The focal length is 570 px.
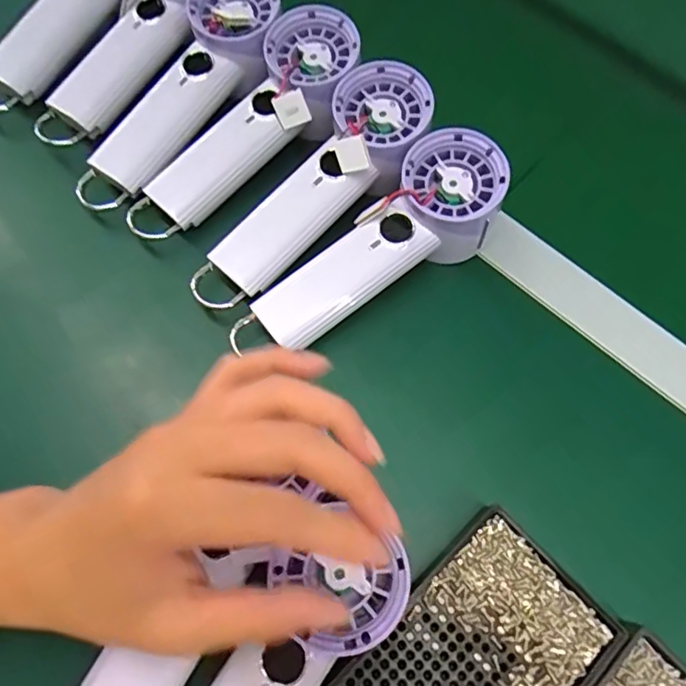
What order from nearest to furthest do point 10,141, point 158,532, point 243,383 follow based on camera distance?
point 158,532 < point 243,383 < point 10,141

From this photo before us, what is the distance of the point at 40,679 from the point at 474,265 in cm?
33.3

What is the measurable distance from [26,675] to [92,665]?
0.035 meters

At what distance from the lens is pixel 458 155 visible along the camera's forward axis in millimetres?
349

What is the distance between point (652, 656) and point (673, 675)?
0.012 meters

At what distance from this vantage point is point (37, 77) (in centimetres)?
46.0

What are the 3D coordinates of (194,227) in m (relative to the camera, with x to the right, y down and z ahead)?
(-0.099, -0.077, 0.377)

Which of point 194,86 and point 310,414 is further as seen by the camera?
point 194,86

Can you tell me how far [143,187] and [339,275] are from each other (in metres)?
0.145

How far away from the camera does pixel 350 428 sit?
0.728 feet

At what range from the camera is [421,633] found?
0.289 m

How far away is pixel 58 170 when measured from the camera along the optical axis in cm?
44.0

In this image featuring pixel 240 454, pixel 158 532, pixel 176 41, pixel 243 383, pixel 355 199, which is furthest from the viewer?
pixel 176 41

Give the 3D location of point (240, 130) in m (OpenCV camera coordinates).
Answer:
(-0.067, -0.139, 0.371)

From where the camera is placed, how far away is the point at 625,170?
45.2 centimetres

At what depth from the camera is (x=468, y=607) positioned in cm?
29.4

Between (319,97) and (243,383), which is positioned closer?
(243,383)

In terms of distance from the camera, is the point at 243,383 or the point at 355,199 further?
the point at 355,199

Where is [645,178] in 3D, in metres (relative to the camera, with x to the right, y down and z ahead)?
(0.244, -0.132, 0.458)

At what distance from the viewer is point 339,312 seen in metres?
0.344

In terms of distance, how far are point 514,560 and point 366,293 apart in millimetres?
170

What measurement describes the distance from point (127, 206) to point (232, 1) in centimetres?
15.5

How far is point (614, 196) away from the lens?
1.484 ft
